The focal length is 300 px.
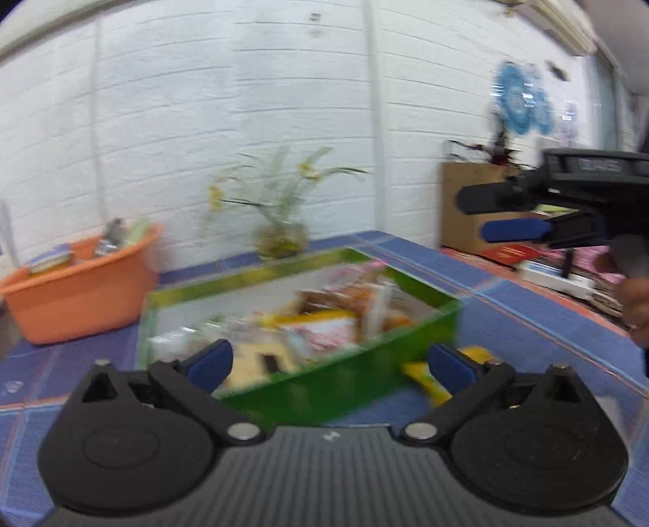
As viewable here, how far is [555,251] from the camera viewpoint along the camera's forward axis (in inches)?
29.83

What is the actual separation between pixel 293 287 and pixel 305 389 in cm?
21.4

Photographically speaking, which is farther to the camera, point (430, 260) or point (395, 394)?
point (430, 260)

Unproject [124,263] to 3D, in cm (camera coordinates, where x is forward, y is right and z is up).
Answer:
(33.9, -28.5, 0.9)

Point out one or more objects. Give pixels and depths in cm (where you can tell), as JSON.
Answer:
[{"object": "orange basin", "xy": [81, 292], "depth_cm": 30.6}, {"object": "glass vase", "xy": [280, 239]}, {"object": "green box", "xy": [337, 385], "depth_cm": 21.2}, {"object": "yellow packet", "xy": [426, 381]}, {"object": "cardboard box", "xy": [458, 228], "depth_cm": 80.5}]

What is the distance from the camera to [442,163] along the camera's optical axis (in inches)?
31.54

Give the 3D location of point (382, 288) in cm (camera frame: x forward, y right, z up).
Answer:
(28.0, 4.5, -1.7)

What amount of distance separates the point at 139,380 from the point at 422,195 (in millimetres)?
849

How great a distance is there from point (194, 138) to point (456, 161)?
0.727 meters

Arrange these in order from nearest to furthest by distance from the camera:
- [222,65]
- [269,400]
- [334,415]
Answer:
[269,400], [334,415], [222,65]

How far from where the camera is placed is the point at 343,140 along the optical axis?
0.677 metres

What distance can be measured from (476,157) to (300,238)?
659mm

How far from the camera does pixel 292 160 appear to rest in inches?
25.34

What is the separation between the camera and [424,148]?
776 mm

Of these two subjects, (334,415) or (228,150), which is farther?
(228,150)

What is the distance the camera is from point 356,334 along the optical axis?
25.7 centimetres

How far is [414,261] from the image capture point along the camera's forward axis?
55.5 centimetres

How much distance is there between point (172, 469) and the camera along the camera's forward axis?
0.138ft
